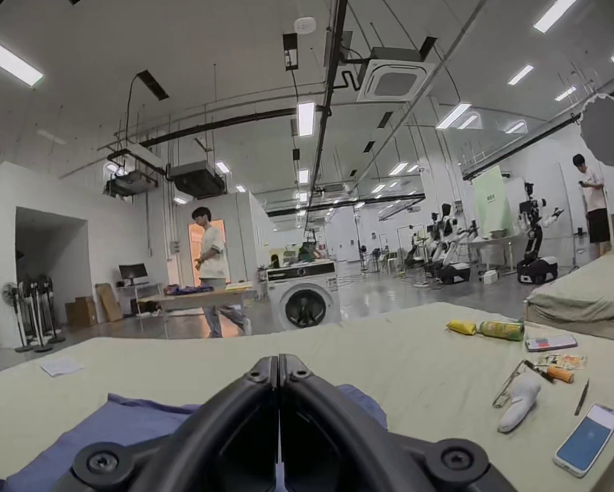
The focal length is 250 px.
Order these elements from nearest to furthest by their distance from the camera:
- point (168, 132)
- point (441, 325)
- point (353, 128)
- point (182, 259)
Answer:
point (441, 325)
point (168, 132)
point (182, 259)
point (353, 128)

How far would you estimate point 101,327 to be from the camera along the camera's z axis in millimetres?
3714

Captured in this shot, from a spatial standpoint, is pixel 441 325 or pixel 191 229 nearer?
pixel 441 325

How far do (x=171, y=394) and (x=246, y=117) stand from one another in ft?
16.10

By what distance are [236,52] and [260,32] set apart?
2.332 ft

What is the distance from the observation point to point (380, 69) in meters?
2.89

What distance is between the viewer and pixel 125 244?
527.4 centimetres

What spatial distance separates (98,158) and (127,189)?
8.438 ft

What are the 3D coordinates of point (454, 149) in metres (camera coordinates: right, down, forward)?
(4.570, -2.913, 6.607)

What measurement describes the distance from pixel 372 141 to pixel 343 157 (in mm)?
1313

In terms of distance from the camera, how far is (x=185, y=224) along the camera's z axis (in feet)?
22.17

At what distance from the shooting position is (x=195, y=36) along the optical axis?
11.062 feet

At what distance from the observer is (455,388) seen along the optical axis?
441mm

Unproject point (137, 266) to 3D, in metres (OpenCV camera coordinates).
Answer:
(-4.081, 0.488, 5.171)

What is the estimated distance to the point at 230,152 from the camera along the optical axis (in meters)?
8.46

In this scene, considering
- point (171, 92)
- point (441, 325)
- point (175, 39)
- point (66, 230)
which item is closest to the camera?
point (441, 325)

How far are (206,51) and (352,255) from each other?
713.7 cm

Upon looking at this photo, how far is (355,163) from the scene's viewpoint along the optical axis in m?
9.41

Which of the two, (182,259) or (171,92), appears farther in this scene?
(182,259)

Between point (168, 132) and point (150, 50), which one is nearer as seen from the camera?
point (150, 50)

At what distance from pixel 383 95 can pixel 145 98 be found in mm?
5411

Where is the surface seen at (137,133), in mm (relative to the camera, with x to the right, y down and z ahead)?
(-4691, -3210, 5540)

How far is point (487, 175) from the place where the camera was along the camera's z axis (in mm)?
4408
